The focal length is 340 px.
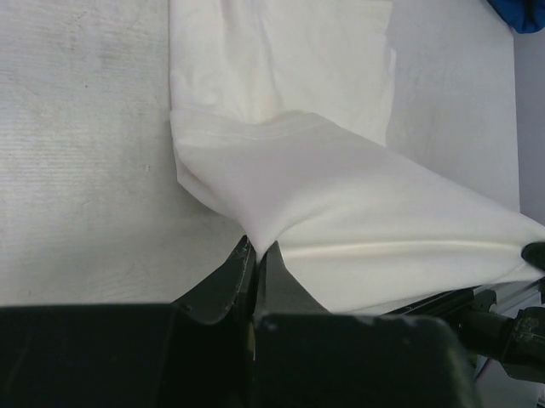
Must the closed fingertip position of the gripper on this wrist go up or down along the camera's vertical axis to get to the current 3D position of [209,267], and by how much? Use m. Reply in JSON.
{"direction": "down", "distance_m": 0.035}

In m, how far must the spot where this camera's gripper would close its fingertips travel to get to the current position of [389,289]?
0.083

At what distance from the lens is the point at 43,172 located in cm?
22.6

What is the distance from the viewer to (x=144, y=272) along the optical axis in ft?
0.859

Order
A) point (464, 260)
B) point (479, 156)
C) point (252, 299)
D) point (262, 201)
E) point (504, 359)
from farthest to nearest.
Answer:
point (479, 156), point (504, 359), point (464, 260), point (262, 201), point (252, 299)

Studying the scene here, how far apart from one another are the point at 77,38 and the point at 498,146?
0.627 meters

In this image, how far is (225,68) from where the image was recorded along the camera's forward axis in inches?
11.74

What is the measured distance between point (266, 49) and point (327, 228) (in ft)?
0.736

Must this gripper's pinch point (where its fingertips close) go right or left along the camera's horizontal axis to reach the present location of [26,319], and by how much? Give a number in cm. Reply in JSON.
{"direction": "left", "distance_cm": 1.9}

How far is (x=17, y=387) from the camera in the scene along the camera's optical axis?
0.029 meters

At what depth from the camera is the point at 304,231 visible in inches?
6.37

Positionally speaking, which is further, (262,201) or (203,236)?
(203,236)

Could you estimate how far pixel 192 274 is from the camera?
0.283m

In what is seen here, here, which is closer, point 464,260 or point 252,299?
point 252,299

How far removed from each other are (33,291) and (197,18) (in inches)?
9.72

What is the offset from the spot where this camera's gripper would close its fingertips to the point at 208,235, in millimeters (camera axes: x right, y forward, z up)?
(-49, 141, -6)

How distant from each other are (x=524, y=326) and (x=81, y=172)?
0.518 metres

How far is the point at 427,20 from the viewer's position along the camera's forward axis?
0.459 metres

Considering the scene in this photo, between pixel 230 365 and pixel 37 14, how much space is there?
27.5cm

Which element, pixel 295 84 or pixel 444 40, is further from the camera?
pixel 444 40

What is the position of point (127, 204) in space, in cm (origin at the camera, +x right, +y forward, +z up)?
(-11.0, 25.5, 0.3)

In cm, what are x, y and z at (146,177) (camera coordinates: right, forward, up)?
(-9.8, 26.2, 2.4)

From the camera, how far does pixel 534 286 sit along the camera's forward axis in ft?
2.145

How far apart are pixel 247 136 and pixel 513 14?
1.874 feet

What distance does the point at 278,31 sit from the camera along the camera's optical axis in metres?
0.329

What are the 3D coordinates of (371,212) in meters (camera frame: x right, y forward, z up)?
(0.059, 0.195, -0.002)

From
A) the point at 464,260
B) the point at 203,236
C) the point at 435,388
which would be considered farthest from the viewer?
the point at 203,236
